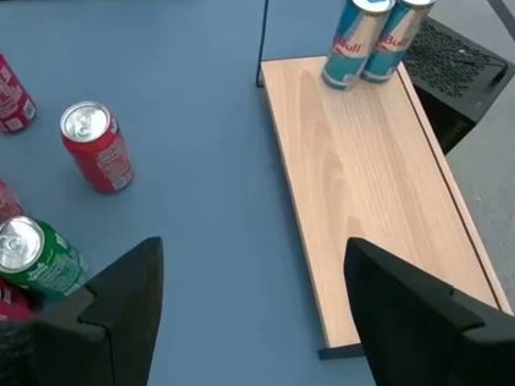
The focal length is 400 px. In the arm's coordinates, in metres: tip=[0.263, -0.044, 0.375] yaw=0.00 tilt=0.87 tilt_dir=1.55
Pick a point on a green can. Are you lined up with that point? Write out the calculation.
Green can: pixel (37, 260)
Spot straight below the gripper: (225, 372)
Offset right in the image ~ -0.174 m
Offset up in the image ~ 0.081 m
Image right, in the arm's axes = (cos(yaw), sin(yaw)) = (cos(0.00), sin(0.00)) = (1.000, 0.000)
Image up, in the arm's axes = (-sin(yaw), cos(yaw)) = (0.000, 1.000)
Move = offset right * image right + offset up * image up = -0.174 * (1.000, 0.000) + 0.081 * (0.000, 1.000) = (-0.174, 0.081) m
Goal = tip + move = (0.263, -0.044) + (-0.174, 0.081) = (0.089, 0.037) m
Length of the move = sqrt((-0.174)**2 + 0.081**2) = 0.192 m
Lined up (within 0.02 m)? 0.192 >= 0.02, so no
